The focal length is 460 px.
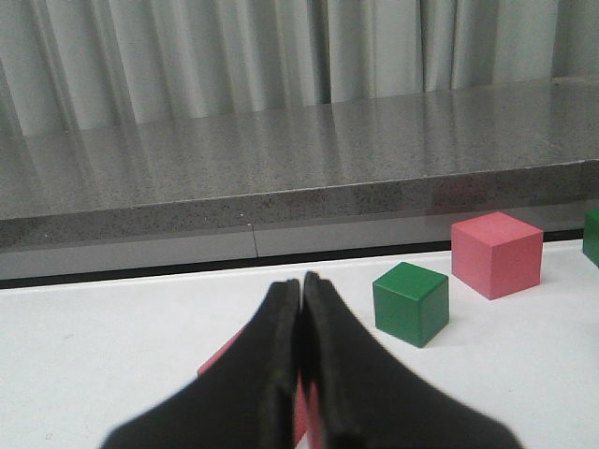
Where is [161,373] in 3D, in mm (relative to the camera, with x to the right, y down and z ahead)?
(-123, 150, 408)

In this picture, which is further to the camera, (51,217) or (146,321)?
(51,217)

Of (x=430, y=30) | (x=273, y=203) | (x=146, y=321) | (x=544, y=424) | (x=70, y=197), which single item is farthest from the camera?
(x=430, y=30)

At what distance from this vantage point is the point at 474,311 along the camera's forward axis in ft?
1.430

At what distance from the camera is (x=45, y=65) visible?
1.131m

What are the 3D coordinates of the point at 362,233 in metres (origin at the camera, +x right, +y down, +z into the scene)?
(0.075, 0.036, 0.554)

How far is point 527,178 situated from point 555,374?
0.231 metres

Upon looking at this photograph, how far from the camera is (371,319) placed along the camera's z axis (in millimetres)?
441

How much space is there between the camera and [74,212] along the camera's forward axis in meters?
0.550

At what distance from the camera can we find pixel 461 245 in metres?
0.470

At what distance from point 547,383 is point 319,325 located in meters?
0.328

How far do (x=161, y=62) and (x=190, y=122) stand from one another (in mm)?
178

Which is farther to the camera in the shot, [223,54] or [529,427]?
[223,54]

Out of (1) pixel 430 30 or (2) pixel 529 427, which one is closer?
(2) pixel 529 427

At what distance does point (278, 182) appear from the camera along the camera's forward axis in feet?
1.837

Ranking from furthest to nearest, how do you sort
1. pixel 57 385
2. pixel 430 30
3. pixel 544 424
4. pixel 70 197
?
1. pixel 430 30
2. pixel 70 197
3. pixel 57 385
4. pixel 544 424

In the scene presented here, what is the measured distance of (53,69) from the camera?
44.65 inches

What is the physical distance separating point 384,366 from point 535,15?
47.54 inches

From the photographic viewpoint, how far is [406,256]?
1.797ft

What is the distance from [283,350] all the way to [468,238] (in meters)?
0.410

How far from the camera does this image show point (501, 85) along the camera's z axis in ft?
3.468

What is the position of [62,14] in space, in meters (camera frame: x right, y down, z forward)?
(-0.547, -0.435, 1.063)

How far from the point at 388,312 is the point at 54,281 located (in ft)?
1.405
